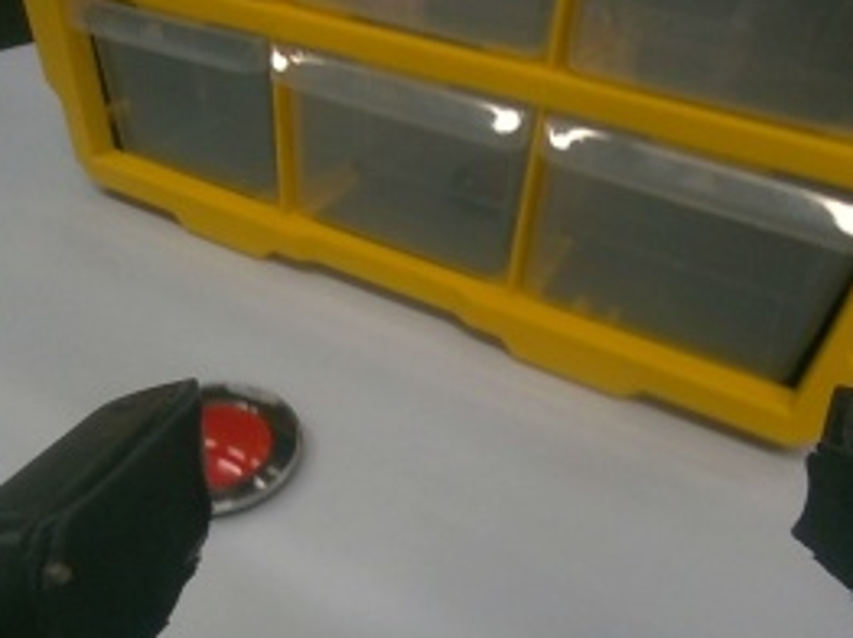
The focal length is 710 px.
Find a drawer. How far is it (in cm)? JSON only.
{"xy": [698, 252], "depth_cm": 26.1}
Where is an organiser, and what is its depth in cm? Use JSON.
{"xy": [646, 174], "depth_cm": 24.3}
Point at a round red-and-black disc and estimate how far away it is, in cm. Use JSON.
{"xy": [252, 428], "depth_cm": 26.1}
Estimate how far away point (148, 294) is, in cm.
33.1
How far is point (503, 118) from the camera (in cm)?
25.9
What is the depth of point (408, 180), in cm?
30.6
